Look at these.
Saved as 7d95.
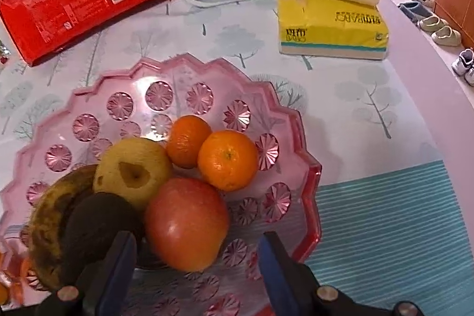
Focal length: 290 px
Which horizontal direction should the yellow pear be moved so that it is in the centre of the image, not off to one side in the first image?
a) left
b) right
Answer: b
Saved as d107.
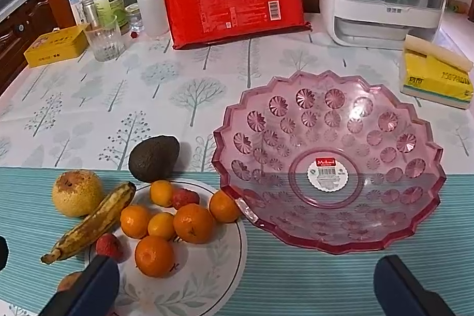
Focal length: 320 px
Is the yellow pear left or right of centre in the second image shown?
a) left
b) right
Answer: a
